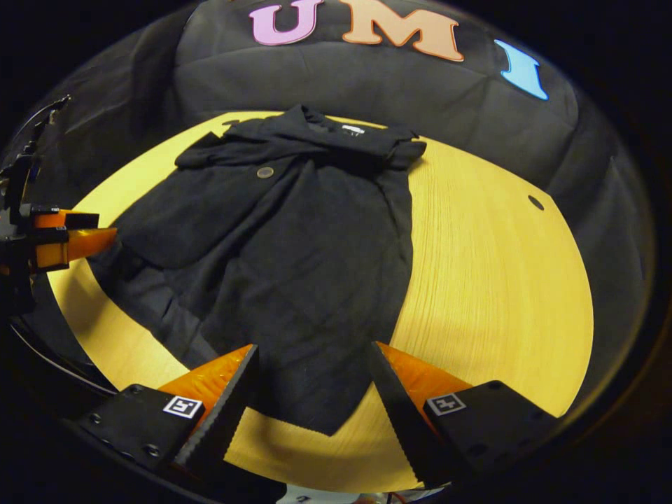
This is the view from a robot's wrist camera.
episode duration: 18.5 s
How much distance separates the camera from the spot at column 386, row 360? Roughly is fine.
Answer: Around 11 cm.
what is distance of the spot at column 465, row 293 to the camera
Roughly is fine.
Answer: Around 22 cm.
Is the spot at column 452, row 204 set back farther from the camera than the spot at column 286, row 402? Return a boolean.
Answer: True
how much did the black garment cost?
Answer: Can't tell from the photo
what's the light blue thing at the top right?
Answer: A letter I
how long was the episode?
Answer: The episode lasted 18.5 s.
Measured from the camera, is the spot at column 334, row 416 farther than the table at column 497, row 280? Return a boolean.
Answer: False
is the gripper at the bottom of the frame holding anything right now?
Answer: No, its two jaws are open with nothing gripped between them.
